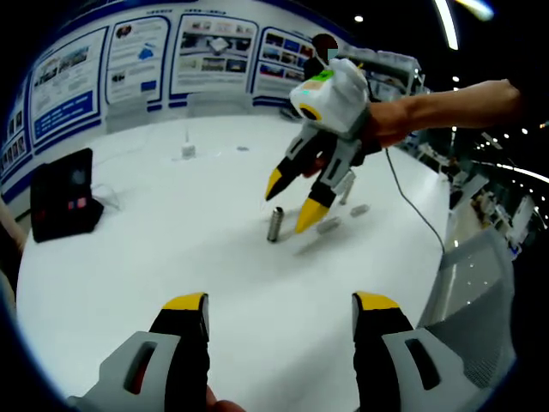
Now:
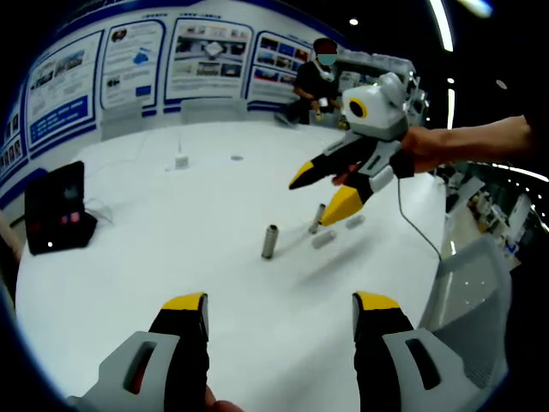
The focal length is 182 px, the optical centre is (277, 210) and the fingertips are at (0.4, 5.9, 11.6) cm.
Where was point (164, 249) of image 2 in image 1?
[169, 234]
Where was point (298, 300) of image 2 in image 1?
[303, 285]
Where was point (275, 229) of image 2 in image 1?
[281, 211]
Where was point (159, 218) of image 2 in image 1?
[166, 204]
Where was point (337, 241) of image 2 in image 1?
[342, 228]
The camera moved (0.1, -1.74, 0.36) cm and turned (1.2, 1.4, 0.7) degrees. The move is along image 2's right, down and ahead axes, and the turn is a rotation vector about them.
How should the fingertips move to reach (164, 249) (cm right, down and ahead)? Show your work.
In image 1: (169, 234)
Lens distortion: too large to triangulate
Estimated depth ≈ 22.7 cm
Right of the camera ≈ -16.7 cm
Down from the camera ≈ 5.8 cm
Offset = (right, down, depth) - fingertips = (-16.7, 5.8, 22.7) - (0.4, 5.9, 11.6) = (-17.1, -0.1, 11.1) cm
Between the fingers? no
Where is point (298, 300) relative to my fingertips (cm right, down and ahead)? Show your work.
In image 1: (303, 285)
Lens distortion: too large to triangulate
Estimated depth ≈ 20.9 cm
Right of the camera ≈ 2.7 cm
Down from the camera ≈ 11.4 cm
Offset = (right, down, depth) - fingertips = (2.7, 11.4, 20.9) - (0.4, 5.9, 11.6) = (2.3, 5.5, 9.3) cm
Between the fingers? no
